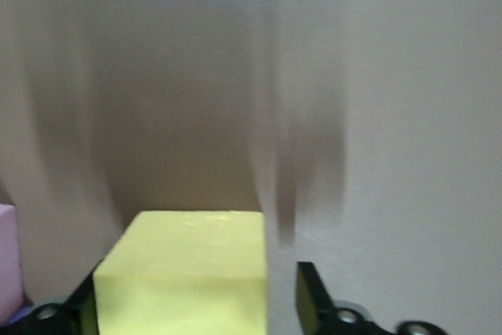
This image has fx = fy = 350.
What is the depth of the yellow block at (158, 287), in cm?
11.9
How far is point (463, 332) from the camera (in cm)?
17.8
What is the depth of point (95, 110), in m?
0.168
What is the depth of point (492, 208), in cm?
16.3
